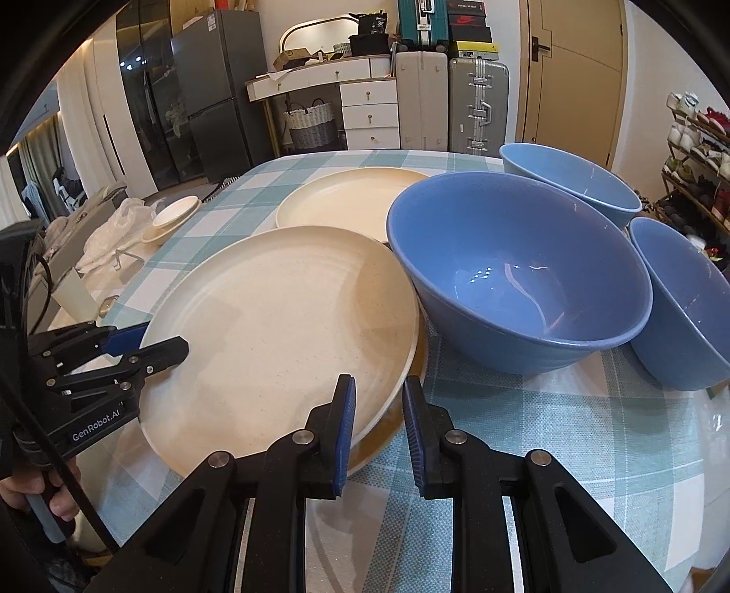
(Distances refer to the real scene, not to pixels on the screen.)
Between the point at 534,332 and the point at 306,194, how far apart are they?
0.348 meters

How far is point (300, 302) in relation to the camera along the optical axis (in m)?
0.197

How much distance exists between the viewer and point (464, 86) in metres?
1.266

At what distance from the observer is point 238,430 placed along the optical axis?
14.3cm

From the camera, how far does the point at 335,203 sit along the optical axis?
36.7 centimetres

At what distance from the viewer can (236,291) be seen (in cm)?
20.9

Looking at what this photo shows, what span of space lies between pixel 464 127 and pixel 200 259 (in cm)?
184.2

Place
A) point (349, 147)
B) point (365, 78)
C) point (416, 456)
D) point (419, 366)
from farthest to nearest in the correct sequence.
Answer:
point (349, 147) > point (365, 78) > point (419, 366) > point (416, 456)

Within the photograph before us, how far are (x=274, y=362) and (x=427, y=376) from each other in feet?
0.336

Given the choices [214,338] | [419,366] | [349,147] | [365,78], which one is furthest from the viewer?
[349,147]

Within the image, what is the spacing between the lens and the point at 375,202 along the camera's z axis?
0.361m

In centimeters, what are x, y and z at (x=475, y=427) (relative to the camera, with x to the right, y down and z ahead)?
(6.2, 7.2, 16.0)

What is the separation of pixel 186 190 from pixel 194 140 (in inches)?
23.96

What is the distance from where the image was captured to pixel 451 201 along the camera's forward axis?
0.210 m

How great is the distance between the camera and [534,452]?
0.205 ft

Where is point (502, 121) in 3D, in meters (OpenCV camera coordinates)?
(0.822, -1.272, 1.386)

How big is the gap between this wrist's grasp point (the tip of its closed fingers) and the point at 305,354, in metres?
0.064

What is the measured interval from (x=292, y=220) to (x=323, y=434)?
0.323 meters

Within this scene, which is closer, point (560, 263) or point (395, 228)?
point (395, 228)

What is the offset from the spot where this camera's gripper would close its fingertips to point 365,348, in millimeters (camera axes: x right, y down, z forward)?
(-8, -16, 38)

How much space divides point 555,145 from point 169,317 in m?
2.827

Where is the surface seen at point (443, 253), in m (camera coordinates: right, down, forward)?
(0.052, -0.048, 0.214)

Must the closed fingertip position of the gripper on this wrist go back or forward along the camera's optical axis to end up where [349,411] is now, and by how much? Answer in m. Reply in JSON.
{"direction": "back", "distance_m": 0.037}

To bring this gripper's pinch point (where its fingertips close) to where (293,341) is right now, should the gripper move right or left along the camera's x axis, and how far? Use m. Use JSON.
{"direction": "left", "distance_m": 0.057}

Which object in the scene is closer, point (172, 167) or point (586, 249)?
point (586, 249)

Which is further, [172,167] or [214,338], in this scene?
[172,167]

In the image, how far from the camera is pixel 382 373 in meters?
0.154
